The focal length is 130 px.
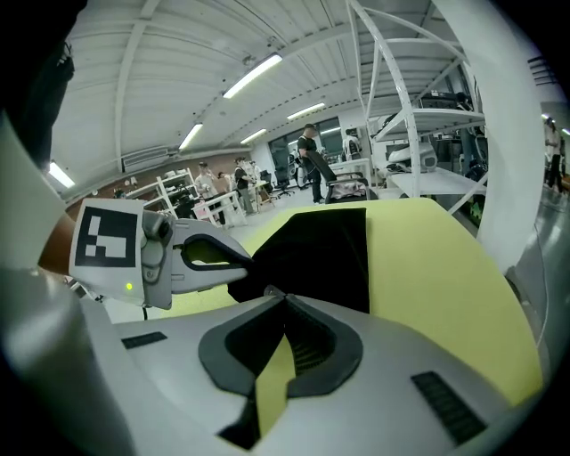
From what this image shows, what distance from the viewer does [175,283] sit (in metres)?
0.11

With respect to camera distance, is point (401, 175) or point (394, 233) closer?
point (394, 233)

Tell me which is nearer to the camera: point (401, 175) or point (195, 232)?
point (195, 232)

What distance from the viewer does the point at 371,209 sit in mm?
395

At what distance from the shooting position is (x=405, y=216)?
0.981 ft

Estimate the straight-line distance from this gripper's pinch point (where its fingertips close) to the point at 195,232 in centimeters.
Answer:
12.3

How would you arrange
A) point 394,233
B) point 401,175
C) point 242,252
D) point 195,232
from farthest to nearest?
point 401,175, point 394,233, point 242,252, point 195,232

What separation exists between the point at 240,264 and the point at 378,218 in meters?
0.37

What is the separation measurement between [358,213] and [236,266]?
0.31m

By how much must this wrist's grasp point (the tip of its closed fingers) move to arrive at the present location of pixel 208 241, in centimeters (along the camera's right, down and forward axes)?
(-9.2, -3.8, 5.3)

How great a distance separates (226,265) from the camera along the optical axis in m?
0.15

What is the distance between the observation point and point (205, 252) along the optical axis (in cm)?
17.8

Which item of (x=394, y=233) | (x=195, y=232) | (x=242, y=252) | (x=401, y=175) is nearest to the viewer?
(x=195, y=232)

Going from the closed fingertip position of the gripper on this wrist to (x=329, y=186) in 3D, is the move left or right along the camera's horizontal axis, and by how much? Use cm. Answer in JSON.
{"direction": "right", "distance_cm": 40.4}

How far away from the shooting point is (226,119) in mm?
3135

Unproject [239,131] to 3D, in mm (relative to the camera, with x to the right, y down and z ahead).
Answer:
(-1755, -3683, 4260)

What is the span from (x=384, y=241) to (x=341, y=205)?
268 millimetres

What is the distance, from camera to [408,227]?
261mm

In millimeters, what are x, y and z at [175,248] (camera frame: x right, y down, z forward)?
(-126, 21, 128)

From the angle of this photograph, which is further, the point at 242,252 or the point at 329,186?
the point at 329,186

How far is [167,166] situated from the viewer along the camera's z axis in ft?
11.27

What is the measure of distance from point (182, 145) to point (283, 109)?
327.8 cm

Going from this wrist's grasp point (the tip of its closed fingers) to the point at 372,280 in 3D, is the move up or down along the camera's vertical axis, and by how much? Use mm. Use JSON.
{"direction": "down", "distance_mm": 31}

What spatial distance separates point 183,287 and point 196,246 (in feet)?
0.20

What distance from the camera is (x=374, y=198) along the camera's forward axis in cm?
110.9

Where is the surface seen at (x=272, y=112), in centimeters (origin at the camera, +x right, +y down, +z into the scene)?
(-42.5, -379.9, 357.1)

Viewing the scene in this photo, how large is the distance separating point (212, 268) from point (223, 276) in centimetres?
1.6
